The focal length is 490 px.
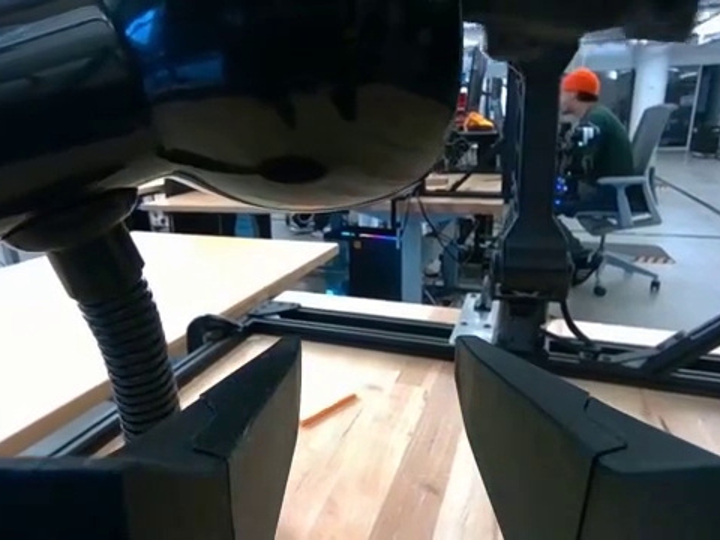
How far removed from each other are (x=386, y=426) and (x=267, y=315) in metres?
0.31

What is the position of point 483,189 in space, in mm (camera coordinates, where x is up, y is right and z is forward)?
(333, 512, 2039)

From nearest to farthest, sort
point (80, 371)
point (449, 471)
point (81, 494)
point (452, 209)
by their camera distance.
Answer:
point (81, 494) < point (449, 471) < point (80, 371) < point (452, 209)

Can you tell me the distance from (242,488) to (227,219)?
2331mm

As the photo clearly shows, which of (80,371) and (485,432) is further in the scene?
(80,371)

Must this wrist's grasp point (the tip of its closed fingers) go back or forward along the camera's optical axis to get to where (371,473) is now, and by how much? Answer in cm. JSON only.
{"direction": "forward", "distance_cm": 30.5}

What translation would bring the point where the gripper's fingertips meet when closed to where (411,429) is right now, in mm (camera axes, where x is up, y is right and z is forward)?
(-135, 44, 363)

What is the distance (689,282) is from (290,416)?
3518 millimetres

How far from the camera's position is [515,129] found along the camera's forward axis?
0.56m

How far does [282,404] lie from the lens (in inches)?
3.23

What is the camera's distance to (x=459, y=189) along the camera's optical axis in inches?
81.22

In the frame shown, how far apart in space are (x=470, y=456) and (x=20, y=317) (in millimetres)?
809

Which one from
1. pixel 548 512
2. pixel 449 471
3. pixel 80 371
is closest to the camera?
pixel 548 512

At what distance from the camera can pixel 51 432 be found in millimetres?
538

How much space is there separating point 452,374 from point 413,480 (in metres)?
0.19

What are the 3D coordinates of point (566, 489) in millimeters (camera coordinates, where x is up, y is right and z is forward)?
(-29, 28, 65)

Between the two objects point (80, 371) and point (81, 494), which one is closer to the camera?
point (81, 494)

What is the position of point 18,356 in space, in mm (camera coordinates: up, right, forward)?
(-125, -495, 678)

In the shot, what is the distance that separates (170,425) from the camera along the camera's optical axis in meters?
0.07

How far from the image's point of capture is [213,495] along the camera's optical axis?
0.05m

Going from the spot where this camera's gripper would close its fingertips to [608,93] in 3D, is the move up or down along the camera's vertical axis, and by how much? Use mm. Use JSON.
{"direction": "up", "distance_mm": 1587}

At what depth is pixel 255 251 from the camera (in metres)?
1.23

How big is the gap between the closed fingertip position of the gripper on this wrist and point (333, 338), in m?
0.56

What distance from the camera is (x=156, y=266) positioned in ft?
3.67

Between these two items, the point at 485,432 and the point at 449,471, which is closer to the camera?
the point at 485,432

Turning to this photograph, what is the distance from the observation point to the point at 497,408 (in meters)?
0.09

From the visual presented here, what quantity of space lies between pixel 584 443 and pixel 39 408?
0.65m
